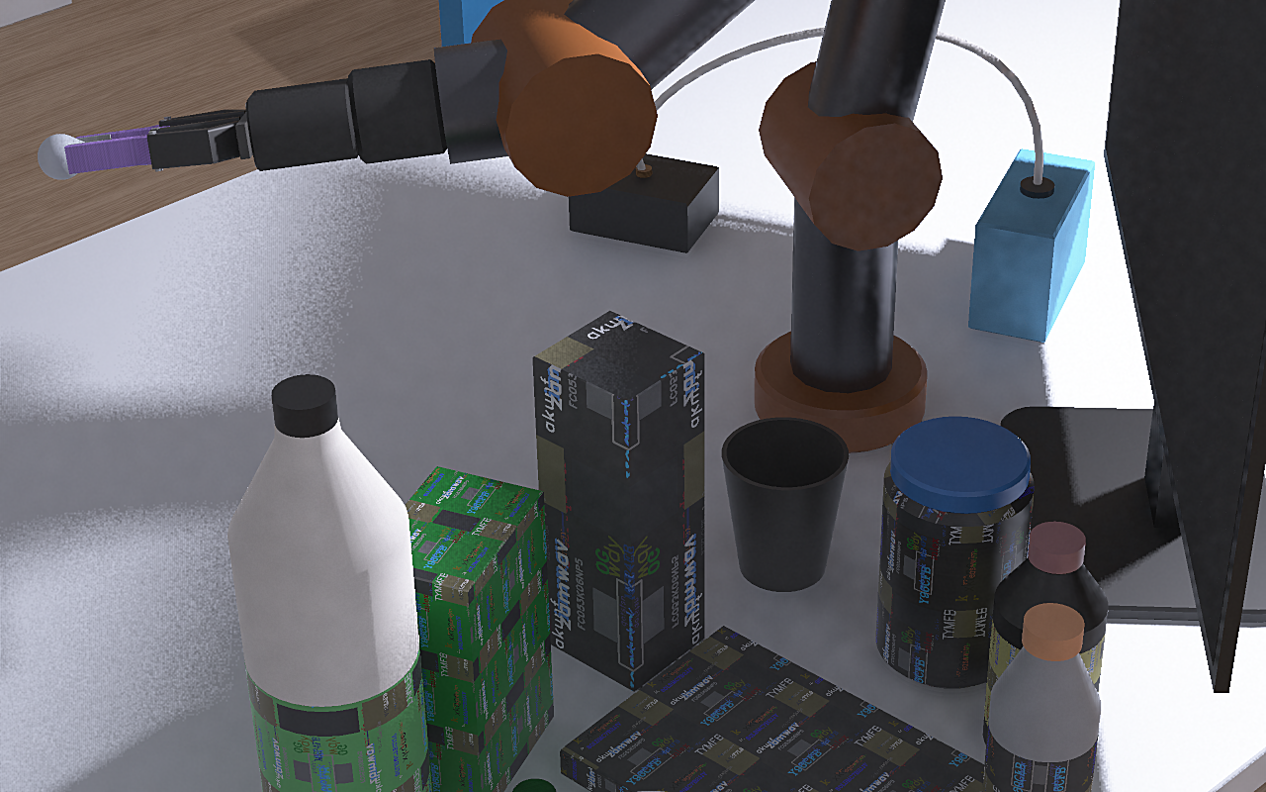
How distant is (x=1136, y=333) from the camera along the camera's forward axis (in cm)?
173.1

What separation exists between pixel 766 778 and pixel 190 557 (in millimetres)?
425

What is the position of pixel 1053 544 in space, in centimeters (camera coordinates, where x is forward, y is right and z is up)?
(128.9, 22.7, -8.0)

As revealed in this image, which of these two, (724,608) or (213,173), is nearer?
(724,608)

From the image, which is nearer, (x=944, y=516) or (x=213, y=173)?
(x=944, y=516)

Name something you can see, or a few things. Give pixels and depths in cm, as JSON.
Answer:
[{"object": "cup", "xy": [783, 517], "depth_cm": 144.5}]

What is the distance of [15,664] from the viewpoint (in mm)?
1442

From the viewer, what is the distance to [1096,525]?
1523 mm

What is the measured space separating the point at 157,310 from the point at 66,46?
79.75 inches

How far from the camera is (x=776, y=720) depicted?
4.469 feet

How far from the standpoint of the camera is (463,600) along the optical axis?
1236 millimetres

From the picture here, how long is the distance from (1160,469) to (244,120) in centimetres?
60.4

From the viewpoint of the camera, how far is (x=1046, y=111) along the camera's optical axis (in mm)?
2024

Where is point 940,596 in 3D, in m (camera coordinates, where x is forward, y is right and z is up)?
(1.365, 0.176, -0.115)

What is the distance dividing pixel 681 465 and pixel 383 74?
0.934 ft

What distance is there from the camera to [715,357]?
171.3 cm

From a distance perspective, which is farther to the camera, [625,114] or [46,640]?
[46,640]

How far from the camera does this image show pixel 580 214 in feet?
6.082
